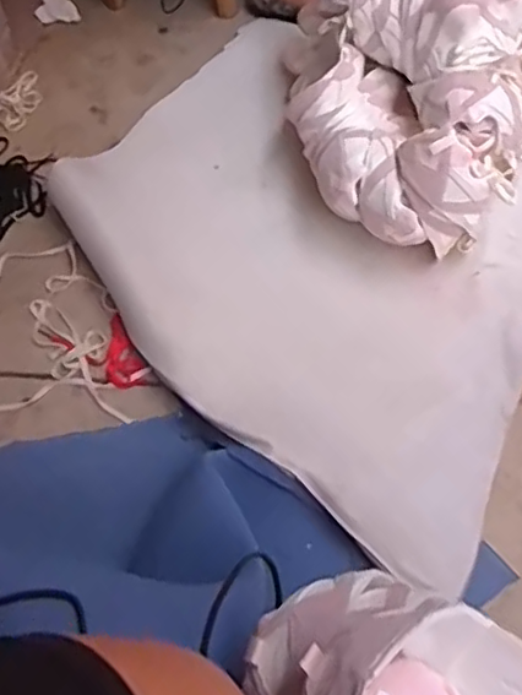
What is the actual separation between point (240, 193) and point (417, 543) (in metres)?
0.589

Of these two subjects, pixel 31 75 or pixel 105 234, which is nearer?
pixel 105 234

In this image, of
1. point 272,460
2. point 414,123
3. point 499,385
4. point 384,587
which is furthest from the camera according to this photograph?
point 414,123

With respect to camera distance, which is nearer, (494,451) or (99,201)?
(494,451)

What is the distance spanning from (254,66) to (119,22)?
0.339 metres

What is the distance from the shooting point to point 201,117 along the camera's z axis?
1228 mm

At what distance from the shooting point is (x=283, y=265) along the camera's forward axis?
43.20 inches

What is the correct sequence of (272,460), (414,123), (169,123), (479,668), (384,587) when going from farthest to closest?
(169,123), (414,123), (272,460), (384,587), (479,668)

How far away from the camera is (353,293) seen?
1.081 metres

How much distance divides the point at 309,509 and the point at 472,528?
0.669 ft

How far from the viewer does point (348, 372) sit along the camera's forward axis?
3.337 ft

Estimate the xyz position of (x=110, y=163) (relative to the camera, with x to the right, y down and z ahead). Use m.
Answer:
(-0.250, -0.307, 1.123)

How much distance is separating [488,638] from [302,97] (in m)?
0.809

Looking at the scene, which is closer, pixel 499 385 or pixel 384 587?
pixel 384 587

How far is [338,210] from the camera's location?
1.066 metres

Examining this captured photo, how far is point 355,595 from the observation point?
0.555 m

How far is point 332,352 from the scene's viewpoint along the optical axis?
103.4 cm

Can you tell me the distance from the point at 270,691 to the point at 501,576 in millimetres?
428

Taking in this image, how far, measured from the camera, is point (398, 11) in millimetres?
1014

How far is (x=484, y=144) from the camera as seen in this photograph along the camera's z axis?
96.7 centimetres

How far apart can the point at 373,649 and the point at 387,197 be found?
65.7 cm

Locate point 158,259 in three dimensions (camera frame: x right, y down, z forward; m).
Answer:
(-0.157, -0.139, 1.062)

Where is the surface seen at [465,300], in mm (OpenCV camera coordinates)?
(305, -75, 1053)
